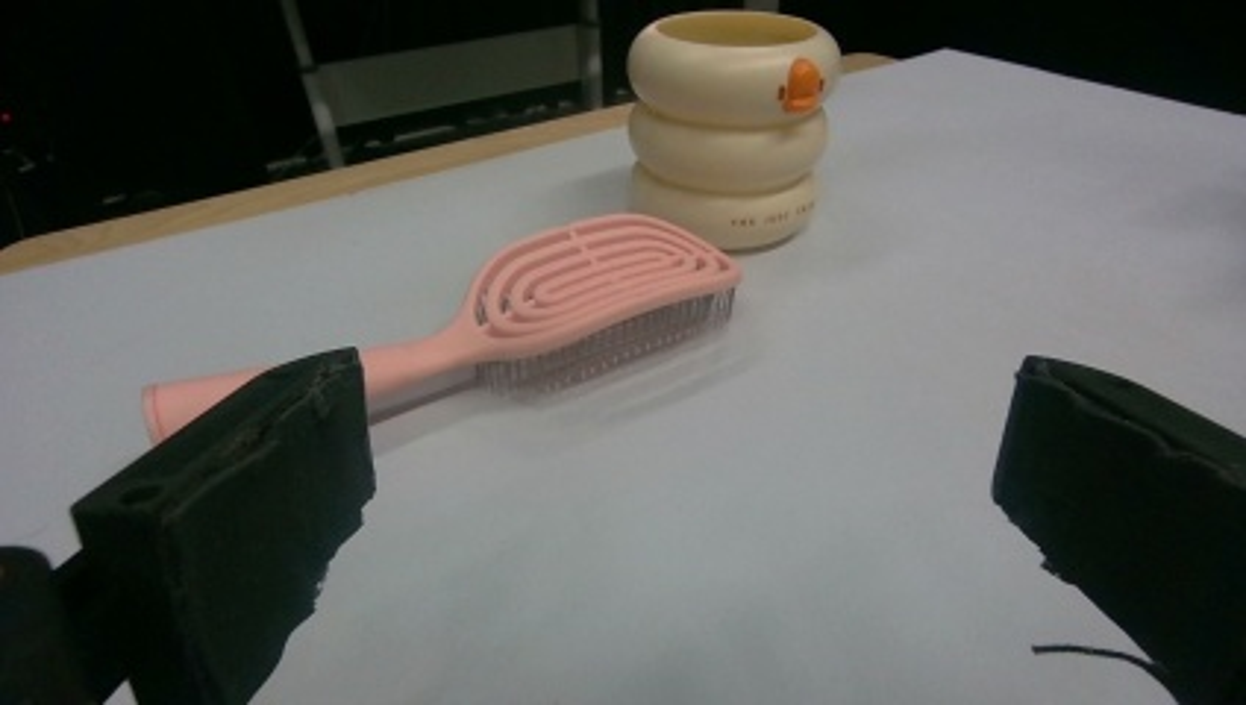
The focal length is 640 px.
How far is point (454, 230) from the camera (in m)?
0.36
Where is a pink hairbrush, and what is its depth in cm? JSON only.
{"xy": [606, 286], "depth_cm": 24.9}
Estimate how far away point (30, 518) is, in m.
0.21
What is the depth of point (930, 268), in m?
0.32
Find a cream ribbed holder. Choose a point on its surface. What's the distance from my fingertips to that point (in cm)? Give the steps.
Where the fingertips would meet: pixel (677, 395), depth ≈ 11.4 cm
Cream ribbed holder: pixel (733, 69), depth ≈ 27.6 cm
Ahead = object depth − fingertip depth = 27.6 − 11.4 = 16.2 cm
Right of the fingertips ≈ 3.8 cm
Down from the fingertips ≈ -13.1 cm
Total distance = √(ahead² + right² + down²) = √(16.2² + 3.8² + (-13.1)²) = 21.2 cm
